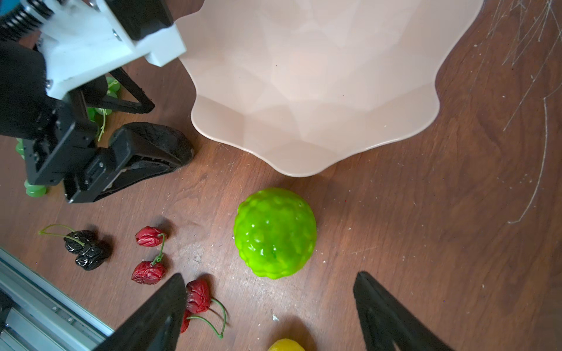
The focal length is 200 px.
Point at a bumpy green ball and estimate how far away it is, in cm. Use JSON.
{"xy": [276, 222], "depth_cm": 15.3}
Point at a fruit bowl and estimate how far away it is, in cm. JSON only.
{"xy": [313, 76], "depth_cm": 22.5}
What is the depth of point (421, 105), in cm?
14.9
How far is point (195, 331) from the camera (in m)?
0.226
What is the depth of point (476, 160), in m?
0.189
